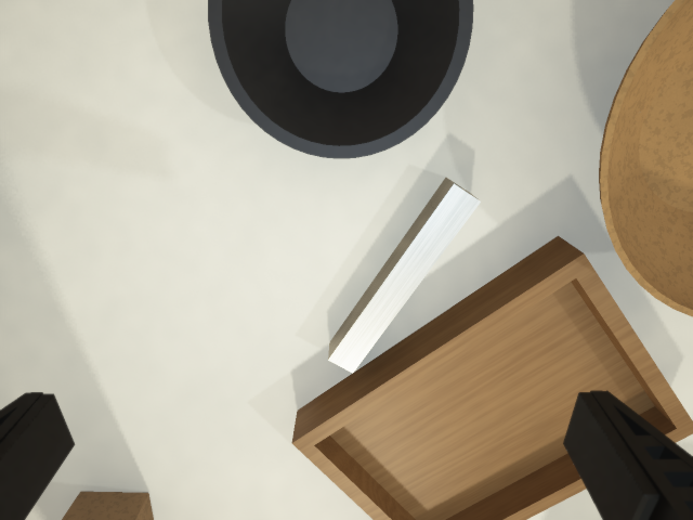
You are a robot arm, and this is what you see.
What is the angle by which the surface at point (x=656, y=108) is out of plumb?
89°
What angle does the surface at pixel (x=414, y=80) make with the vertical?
42°
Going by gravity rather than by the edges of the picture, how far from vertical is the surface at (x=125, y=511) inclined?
0°
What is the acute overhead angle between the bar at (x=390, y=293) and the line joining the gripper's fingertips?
58°
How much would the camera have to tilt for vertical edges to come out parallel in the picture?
69°
